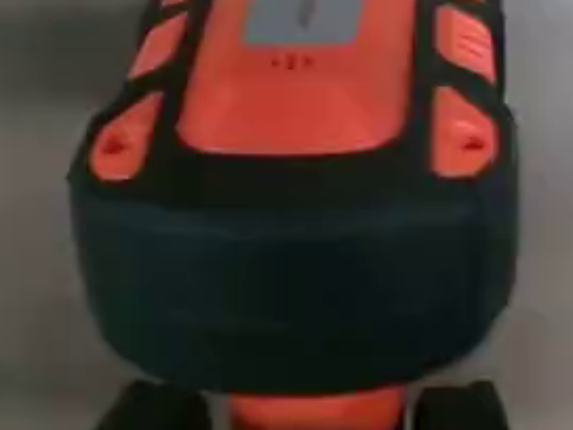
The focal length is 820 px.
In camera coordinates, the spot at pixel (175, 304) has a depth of 3.6 in.
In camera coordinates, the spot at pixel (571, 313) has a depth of 7.8 in.
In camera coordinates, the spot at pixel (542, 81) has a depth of 7.2 in.
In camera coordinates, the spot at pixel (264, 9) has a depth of 4.5 in.
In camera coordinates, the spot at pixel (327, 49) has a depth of 4.2 in.
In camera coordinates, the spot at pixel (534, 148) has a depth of 7.4 in.
